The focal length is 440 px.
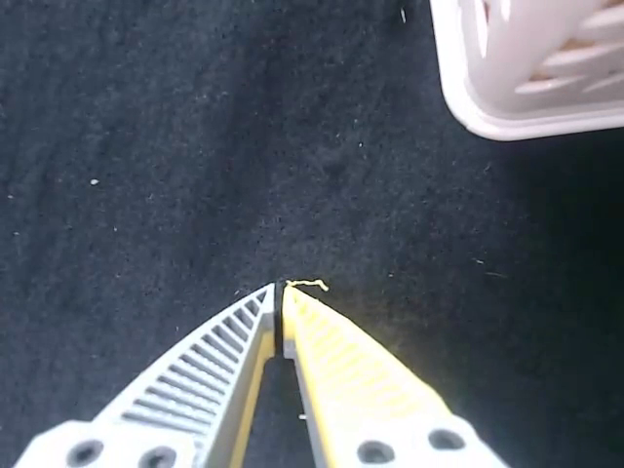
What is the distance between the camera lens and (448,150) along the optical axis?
0.141 m

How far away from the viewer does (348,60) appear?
14.6cm

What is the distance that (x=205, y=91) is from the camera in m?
0.149

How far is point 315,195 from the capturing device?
143mm

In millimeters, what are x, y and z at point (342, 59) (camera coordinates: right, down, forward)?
(14, -56, 146)

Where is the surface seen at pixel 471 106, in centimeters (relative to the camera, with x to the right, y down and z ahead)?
(5.1, -3.7, 13.4)

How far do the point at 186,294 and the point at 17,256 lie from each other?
0.060 meters

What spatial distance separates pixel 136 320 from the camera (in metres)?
0.145

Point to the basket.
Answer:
(531, 106)

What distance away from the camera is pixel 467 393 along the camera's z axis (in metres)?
0.135

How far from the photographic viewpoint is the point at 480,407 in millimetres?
134

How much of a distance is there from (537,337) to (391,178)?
0.065 metres

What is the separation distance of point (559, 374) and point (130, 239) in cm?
14.1

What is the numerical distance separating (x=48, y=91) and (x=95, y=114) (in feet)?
0.063

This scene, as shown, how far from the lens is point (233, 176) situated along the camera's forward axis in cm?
14.6
